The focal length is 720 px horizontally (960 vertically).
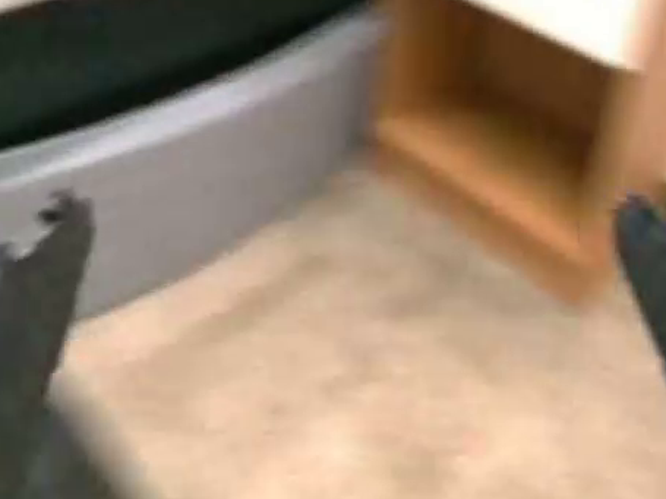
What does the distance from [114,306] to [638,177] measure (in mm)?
725

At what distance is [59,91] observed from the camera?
0.821 m

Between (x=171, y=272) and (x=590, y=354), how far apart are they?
565mm

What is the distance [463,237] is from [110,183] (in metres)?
0.530

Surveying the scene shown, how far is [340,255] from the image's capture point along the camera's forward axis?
104.2 centimetres

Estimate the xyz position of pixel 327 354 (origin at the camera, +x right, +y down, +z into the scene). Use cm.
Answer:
(-0.8, 9.9, 90.1)

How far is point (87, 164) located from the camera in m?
0.840

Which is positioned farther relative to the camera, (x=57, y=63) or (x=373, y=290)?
(x=373, y=290)

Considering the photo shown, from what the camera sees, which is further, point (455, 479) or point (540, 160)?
point (540, 160)

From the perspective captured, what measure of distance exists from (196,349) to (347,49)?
45.3cm

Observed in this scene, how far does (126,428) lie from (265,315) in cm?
22.3

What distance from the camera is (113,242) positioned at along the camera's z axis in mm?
885

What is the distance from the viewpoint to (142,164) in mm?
897

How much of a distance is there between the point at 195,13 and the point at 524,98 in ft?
2.062

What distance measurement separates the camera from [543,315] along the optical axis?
3.284 ft

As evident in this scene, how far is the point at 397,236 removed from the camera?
42.92 inches

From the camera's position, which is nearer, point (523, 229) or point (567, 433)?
point (567, 433)

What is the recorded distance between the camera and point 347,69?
3.710 feet

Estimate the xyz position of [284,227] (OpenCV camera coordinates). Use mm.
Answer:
(-73, -25, 1072)

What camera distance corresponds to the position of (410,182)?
3.799 feet

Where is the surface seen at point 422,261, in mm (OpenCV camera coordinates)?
(130, 12, 1052)
